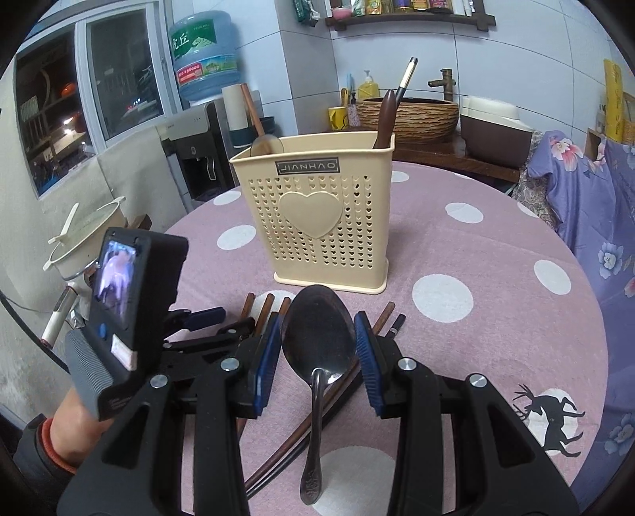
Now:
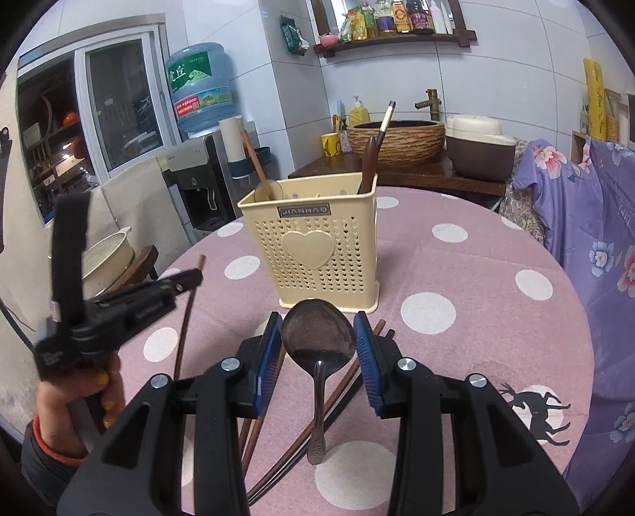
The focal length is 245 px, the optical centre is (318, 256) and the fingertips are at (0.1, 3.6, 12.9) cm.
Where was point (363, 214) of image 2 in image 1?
[378, 173]
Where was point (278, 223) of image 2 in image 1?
[275, 181]
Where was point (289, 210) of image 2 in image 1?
[289, 166]
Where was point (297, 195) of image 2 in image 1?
[299, 151]
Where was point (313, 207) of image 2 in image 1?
[318, 162]
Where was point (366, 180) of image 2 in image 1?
[383, 136]
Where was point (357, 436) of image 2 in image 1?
[356, 440]
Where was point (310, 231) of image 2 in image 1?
[314, 191]
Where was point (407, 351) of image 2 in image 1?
[419, 341]
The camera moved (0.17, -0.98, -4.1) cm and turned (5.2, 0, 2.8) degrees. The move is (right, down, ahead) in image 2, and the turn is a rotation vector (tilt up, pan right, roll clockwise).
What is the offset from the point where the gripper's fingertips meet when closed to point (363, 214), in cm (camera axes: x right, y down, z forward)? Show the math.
Match in image 1: (378, 173)
Lens distortion: too large to triangulate
Estimated depth ≈ 21.6 cm
Right of the camera ≈ 4.1 cm
Down from the camera ≈ -3.8 cm
Offset = (right, down, depth) - fingertips = (4.1, -3.8, 21.6) - (0.1, 3.6, 12.9) = (4.0, -7.4, 8.7) cm
If I closed now, would that point be between the fingertips? no
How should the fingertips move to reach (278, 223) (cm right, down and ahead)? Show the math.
Match in image 1: (275, 181)
Lens distortion: too large to triangulate
Estimated depth ≈ 24.6 cm
Right of the camera = (x - centre x) × depth / focal length = (278 - 318) × 24.6 / 245 = -4.0 cm
Down from the camera = (y - centre y) × depth / focal length = (223 - 256) × 24.6 / 245 = -3.3 cm
Offset = (right, down, depth) - fingertips = (-4.0, -3.3, 24.6) - (0.1, 3.6, 12.9) = (-4.1, -6.9, 11.7) cm
If I closed now, would that point be between the fingertips? no
